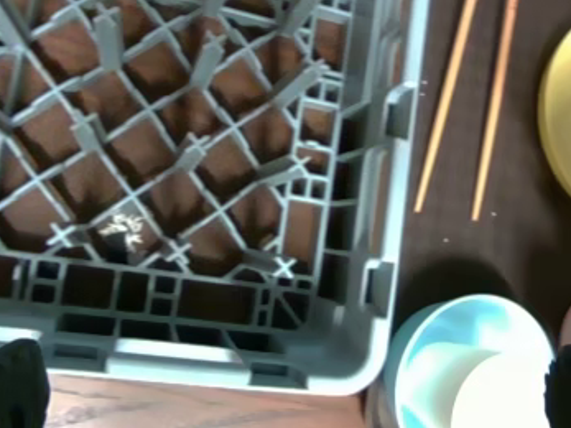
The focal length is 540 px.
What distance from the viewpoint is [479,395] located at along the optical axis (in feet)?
0.983

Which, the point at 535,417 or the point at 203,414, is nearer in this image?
the point at 535,417

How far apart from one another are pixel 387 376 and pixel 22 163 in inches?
10.36

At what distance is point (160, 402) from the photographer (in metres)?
0.343

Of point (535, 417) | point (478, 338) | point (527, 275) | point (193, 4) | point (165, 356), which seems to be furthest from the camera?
point (527, 275)

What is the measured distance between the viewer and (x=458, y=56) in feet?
1.306

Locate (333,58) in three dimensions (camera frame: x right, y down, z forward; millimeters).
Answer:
(34, -110, 370)

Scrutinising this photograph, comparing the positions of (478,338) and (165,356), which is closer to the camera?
(165,356)

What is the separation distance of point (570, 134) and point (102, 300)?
37.1cm

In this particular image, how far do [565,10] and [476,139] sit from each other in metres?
0.147

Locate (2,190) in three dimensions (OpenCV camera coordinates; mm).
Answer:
(-166, -14, 316)

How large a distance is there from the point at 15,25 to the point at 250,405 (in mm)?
273

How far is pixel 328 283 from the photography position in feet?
1.134

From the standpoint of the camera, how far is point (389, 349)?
37.1 cm

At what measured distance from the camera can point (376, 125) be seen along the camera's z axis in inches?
12.24

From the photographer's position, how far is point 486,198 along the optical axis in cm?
40.6

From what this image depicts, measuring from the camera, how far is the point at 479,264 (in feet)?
1.322

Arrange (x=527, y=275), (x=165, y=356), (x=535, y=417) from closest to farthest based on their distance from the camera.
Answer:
(x=165, y=356), (x=535, y=417), (x=527, y=275)

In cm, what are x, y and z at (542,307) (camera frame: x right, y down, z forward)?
(20.1, 7.2, 41.7)

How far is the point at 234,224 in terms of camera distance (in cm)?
35.1

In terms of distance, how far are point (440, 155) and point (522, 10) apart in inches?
5.77

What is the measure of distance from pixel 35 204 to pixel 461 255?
29.3 cm

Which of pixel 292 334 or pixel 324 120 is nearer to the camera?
pixel 292 334
